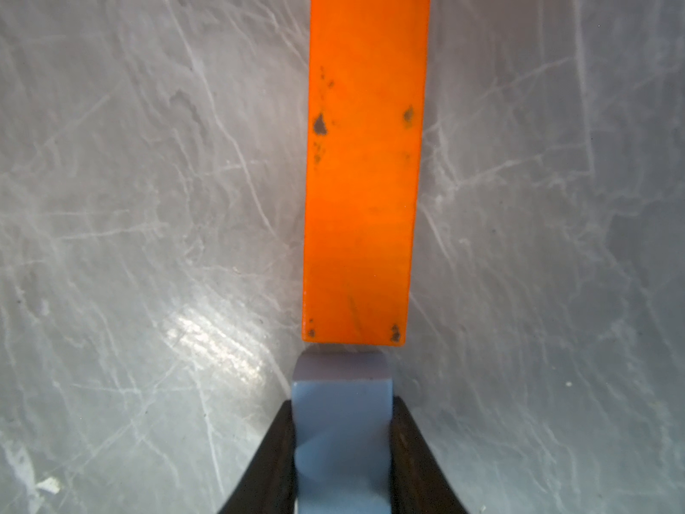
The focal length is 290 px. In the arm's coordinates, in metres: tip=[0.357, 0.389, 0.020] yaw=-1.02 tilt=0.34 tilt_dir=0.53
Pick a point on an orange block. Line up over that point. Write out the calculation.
Orange block: pixel (369, 36)
Going straight down, the gripper lands at: (346, 415)
Gap right in the picture ~ 0.006 m
Gap up in the picture ~ 0.101 m
Picture right, in the arm's axes = (cos(yaw), sin(yaw)) = (cos(-1.02), sin(-1.02)) = (0.523, -0.852)
Picture up, in the arm's axes = (-sin(yaw), cos(yaw)) = (0.852, 0.523)
Move = gap right * picture right + gap up * picture up = 0.006 * (0.523, -0.852) + 0.101 * (0.852, 0.523) = (0.089, 0.048) m
Goal = tip + move = (0.357, 0.389) + (0.089, 0.048) = (0.446, 0.437) m
Distance to move = sqrt(0.089**2 + 0.048**2) = 0.101 m
Already lined up (within 0.02 m)? 0.101 >= 0.02, so no
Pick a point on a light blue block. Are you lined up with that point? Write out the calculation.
Light blue block: pixel (343, 384)
Going straight down, the gripper lands at: (346, 415)
Gap right in the picture ~ 0.000 m
Gap up in the picture ~ 0.019 m
Picture right, in the arm's axes = (cos(yaw), sin(yaw)) = (cos(-1.02), sin(-1.02)) = (0.523, -0.852)
Picture up, in the arm's axes = (-sin(yaw), cos(yaw)) = (0.852, 0.523)
Move = gap right * picture right + gap up * picture up = 0.000 * (0.523, -0.852) + 0.019 * (0.852, 0.523) = (0.016, 0.010) m
Goal = tip + move = (0.357, 0.389) + (0.016, 0.010) = (0.373, 0.399) m
Distance to move = sqrt(0.016**2 + 0.010**2) = 0.019 m
Lined up (within 0.02 m)? 0.019 < 0.02, so yes
